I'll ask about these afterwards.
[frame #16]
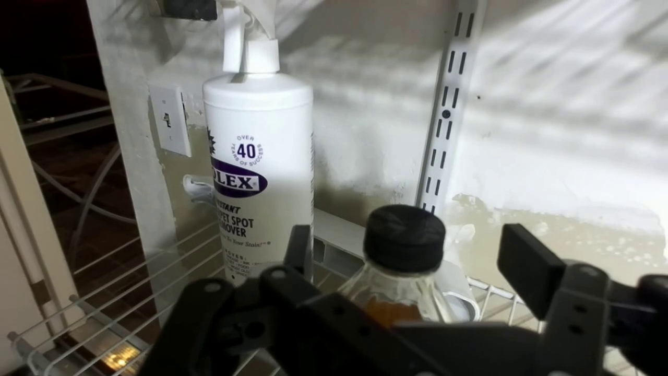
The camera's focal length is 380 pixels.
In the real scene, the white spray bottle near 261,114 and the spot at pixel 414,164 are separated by 22.3 cm, point to point.
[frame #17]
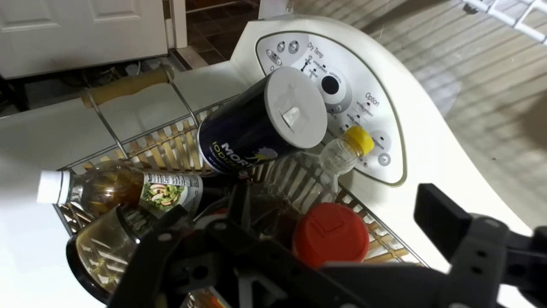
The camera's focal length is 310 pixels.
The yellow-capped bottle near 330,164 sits 33.9 cm from the camera.
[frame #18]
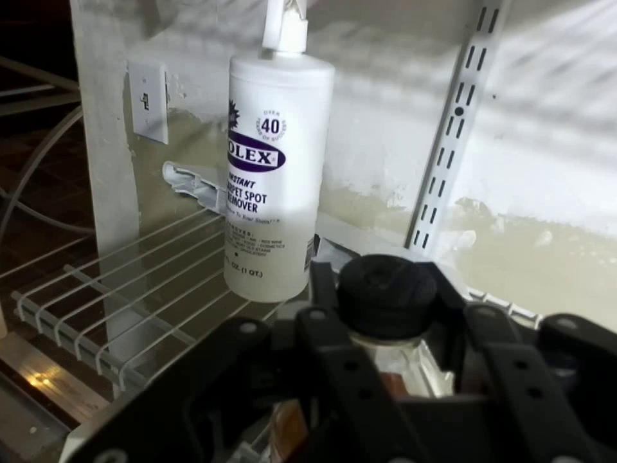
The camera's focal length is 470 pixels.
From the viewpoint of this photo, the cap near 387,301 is 14.3 cm away.
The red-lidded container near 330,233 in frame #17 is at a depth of 27.5 cm.
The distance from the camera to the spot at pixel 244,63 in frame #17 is 61.1 cm.
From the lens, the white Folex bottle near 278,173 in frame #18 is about 35.9 cm away.
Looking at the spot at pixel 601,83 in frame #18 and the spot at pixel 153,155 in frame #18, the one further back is the spot at pixel 153,155 in frame #18.
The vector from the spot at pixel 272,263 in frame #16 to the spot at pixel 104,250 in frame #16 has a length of 221.0 cm.
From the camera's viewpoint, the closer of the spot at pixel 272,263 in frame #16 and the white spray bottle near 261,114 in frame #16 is the white spray bottle near 261,114 in frame #16.
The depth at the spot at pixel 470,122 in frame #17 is 65.3 cm.
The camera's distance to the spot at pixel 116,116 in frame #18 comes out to 72.9 cm.
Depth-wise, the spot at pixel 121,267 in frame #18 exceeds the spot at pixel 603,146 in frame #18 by 42.7 cm.
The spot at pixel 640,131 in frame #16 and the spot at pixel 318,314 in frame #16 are 35.1 cm apart.
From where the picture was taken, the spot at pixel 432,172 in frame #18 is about 49.1 cm away.
